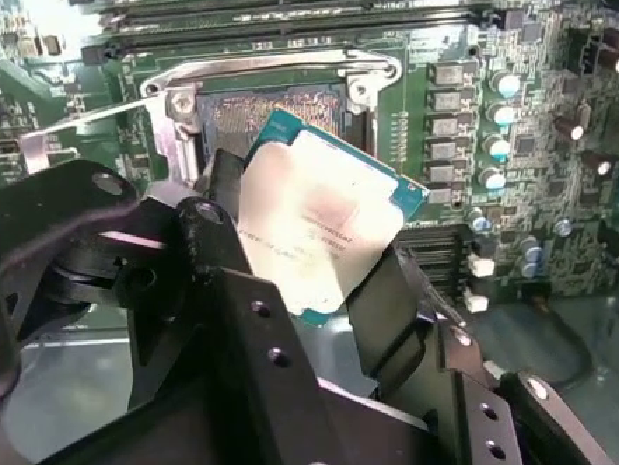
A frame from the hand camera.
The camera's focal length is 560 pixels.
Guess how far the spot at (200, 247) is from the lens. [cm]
9.9 centimetres
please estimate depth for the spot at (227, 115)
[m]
0.224 metres
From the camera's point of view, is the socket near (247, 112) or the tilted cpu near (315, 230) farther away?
The socket
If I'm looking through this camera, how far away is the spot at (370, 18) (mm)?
213 millimetres
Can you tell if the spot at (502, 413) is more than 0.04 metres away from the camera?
Yes
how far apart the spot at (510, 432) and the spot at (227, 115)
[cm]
16.7 centimetres
